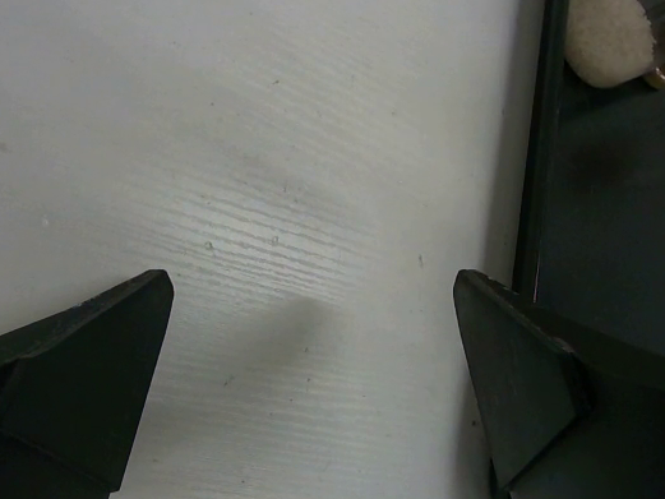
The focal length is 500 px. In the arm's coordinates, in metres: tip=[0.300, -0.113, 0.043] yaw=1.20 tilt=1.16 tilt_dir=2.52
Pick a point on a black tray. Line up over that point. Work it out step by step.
Black tray: at (629, 238)
Going straight down, the gripper lands at: (267, 290)
Offset right in the picture ≈ 0.221 m
Offset up in the picture ≈ 0.039 m
Picture right, in the arm's axes = (cos(yaw), sin(yaw)) = (cos(1.20), sin(1.20)) = (0.362, 0.932)
Picture up, in the arm's axes = (-sin(yaw), cos(yaw)) = (-0.932, 0.362)
Move = offset right × picture right + offset up × picture up = 0.221 × (0.362, 0.932) + 0.039 × (-0.932, 0.362) = (0.044, 0.220) m
Goal = tip + move = (0.300, -0.113) + (0.044, 0.220) = (0.344, 0.107) m
Distance to move = √(0.044² + 0.220²) = 0.224 m
Lined up before moving (within 0.02 m)? 0.224 ≥ 0.02, so no
